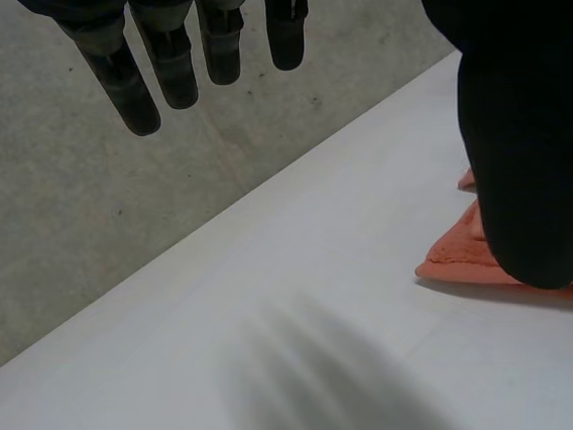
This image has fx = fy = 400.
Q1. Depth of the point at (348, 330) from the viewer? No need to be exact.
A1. Roughly 0.29 m.

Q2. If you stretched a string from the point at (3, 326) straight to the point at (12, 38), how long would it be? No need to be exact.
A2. Roughly 0.43 m.

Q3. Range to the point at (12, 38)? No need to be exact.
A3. Roughly 0.57 m.

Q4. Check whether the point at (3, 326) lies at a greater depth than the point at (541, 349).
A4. Yep.

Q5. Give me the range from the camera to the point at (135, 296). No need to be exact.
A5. Roughly 0.58 m.

